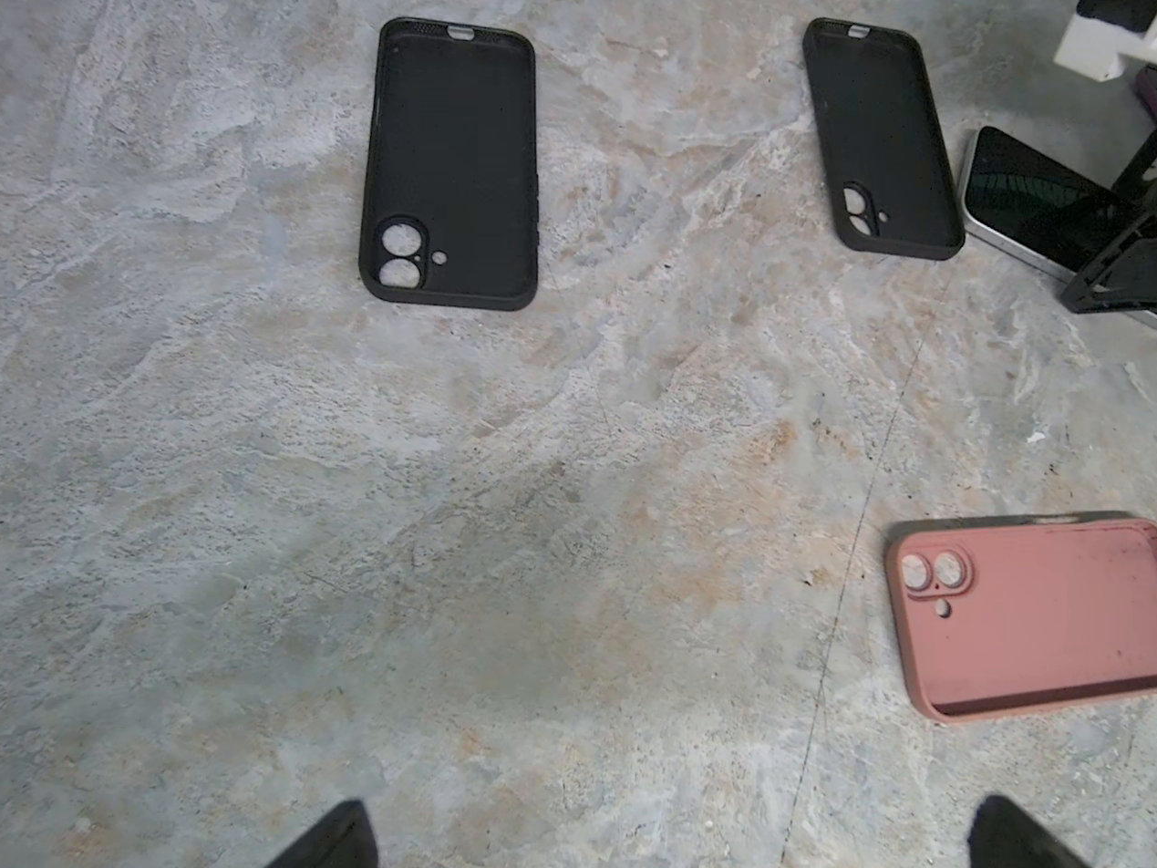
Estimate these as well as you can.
the black case at (454, 100) width across: 0.08 meters
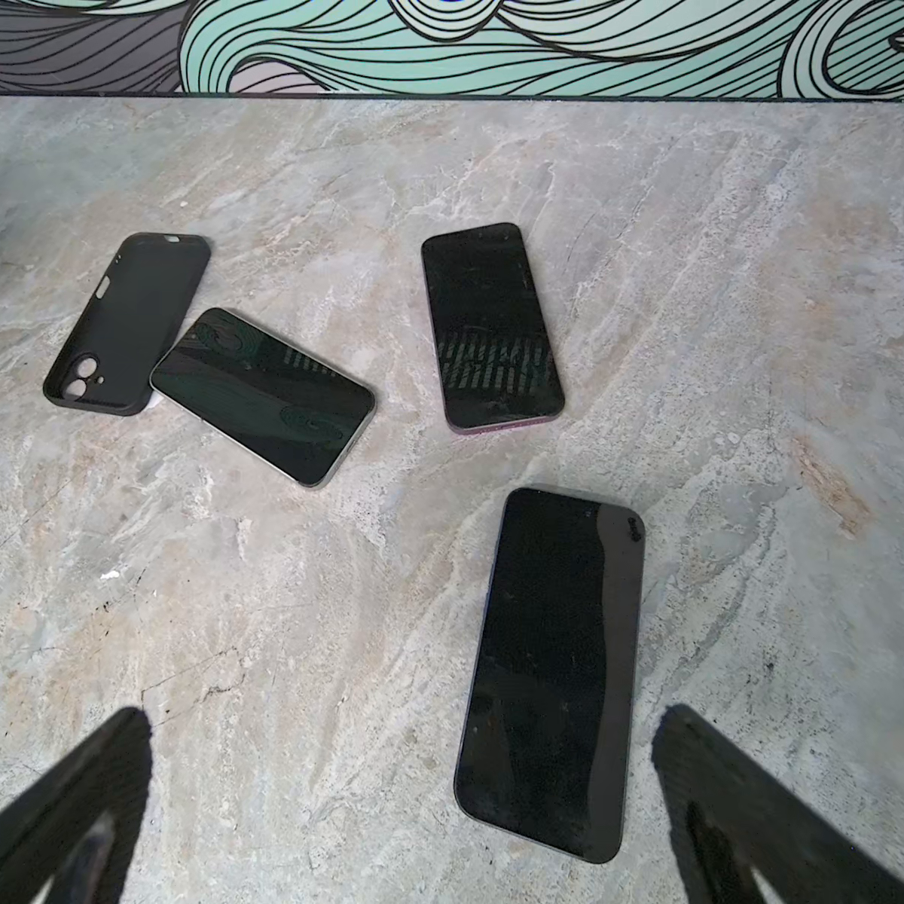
the black phone at (540, 777) width across: 0.07 meters
